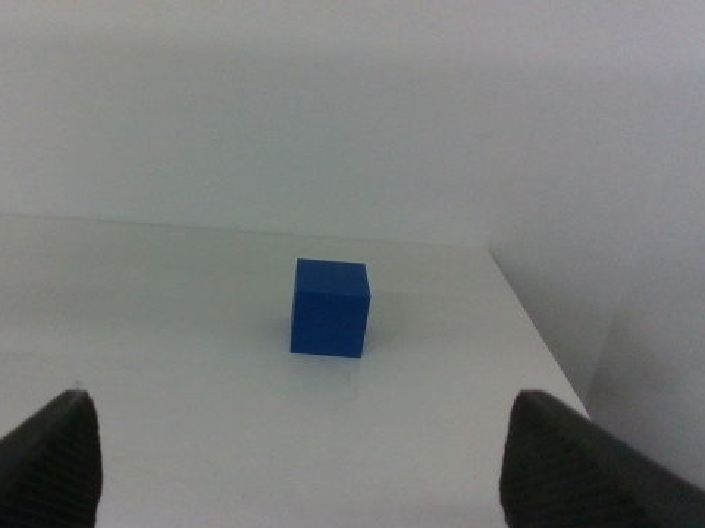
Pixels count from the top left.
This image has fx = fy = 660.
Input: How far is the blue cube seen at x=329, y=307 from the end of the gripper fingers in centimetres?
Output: 32.5
